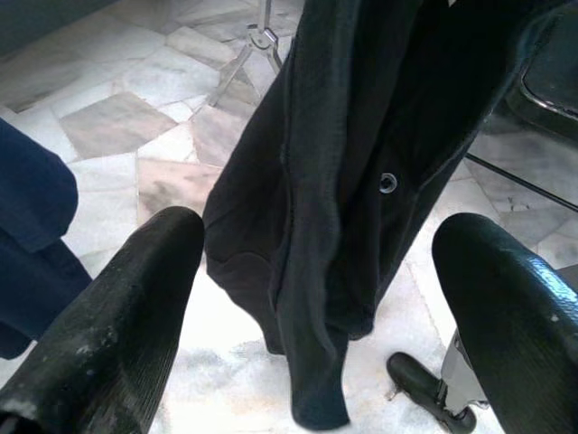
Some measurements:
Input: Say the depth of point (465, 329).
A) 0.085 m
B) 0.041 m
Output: A
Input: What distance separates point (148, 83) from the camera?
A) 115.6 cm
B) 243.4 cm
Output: A
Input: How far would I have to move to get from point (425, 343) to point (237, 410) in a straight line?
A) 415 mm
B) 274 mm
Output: A
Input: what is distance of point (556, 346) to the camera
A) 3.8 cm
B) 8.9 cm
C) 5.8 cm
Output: C
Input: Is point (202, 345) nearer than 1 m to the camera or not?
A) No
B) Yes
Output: B
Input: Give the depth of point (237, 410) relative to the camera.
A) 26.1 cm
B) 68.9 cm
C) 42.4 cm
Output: B
